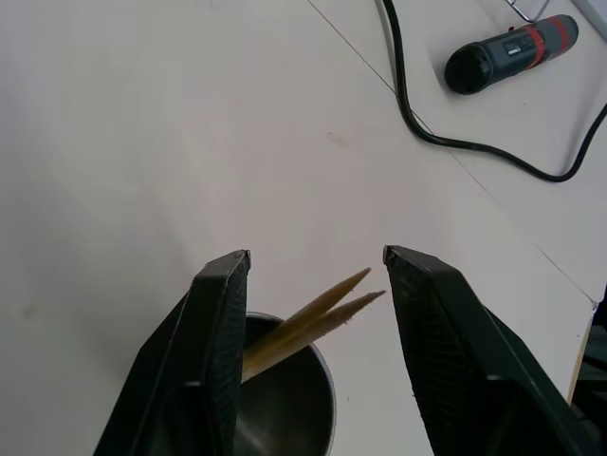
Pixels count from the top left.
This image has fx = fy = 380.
Prompt: Say the depth of the spot at pixel (212,242). I need it in cm.
Response: 19.9 centimeters

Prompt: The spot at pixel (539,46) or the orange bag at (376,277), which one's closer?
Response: Can't see any orange bag

Prompt: Can you see a wooden skewer? Write 1 for yes and 0 for no.
Response: 1

